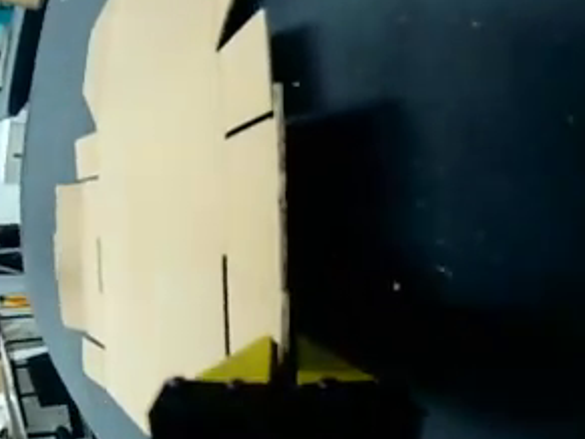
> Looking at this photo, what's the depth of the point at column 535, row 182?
approx. 0.092 meters
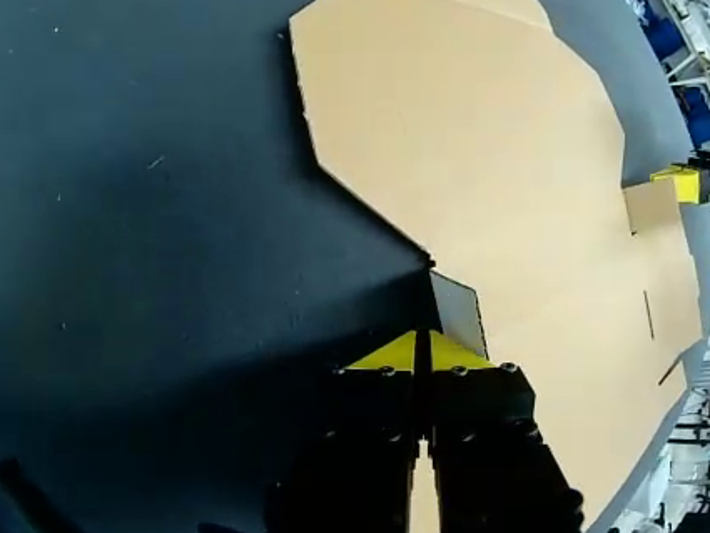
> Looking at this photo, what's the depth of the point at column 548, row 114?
approx. 0.175 meters
